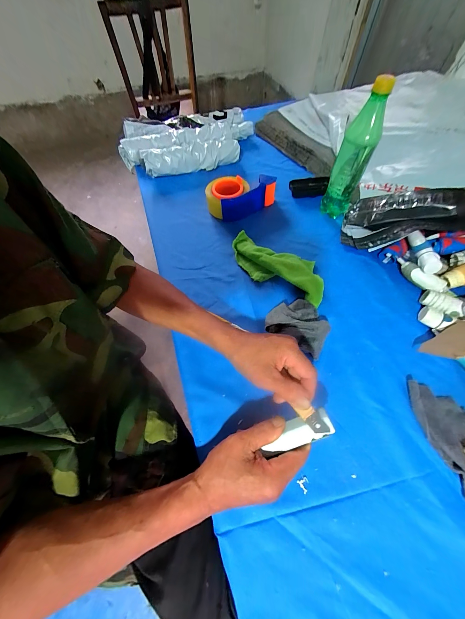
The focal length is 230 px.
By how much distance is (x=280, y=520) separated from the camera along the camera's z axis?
0.280 meters

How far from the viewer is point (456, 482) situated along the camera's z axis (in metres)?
0.287

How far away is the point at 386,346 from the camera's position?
1.250ft

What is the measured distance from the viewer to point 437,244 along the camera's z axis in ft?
1.441

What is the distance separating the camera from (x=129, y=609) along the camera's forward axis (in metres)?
0.378

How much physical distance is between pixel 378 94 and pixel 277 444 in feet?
1.730

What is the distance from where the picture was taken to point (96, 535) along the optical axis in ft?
0.735

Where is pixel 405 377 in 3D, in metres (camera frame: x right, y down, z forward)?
(0.272, 0.108, 0.357)

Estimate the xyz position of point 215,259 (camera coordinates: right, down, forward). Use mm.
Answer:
(-37, -109, 488)

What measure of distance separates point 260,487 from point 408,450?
8.72 inches

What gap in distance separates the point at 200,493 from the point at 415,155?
2.669ft

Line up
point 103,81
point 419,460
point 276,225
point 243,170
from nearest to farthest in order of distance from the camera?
point 419,460
point 276,225
point 243,170
point 103,81

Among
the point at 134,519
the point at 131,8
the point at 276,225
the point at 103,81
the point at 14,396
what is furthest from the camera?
the point at 103,81

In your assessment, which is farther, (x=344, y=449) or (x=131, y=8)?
(x=131, y=8)

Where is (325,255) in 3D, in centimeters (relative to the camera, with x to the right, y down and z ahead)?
(20.0, -11.7, 48.5)

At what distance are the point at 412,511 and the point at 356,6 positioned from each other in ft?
6.553

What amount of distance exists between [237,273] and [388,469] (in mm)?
385

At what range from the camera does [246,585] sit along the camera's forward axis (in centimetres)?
25.6

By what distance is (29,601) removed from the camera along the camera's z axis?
7.62 inches

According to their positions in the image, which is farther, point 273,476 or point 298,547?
point 298,547

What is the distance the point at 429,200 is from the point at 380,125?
0.174 metres

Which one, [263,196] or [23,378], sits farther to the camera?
[263,196]

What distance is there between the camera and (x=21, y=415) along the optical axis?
0.619ft
